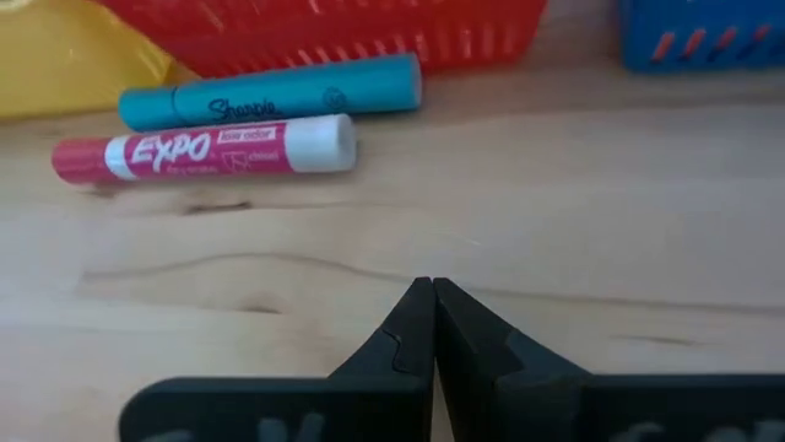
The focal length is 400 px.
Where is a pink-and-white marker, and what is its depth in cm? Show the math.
Pixel: (201, 152)
Endpoints: (201, 128), (206, 174)
Apparent size = √((206 − 201)² + (174 − 128)²) = 46 px
Physical size ≈ 1.5 cm
Distance = focal length × physical size / apparent size = 400 × 1.5 / 46 = 13.0 cm
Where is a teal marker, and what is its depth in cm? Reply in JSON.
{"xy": [271, 90], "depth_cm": 13.2}
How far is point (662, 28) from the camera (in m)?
0.108
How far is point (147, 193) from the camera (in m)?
0.143
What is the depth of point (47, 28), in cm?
13.0
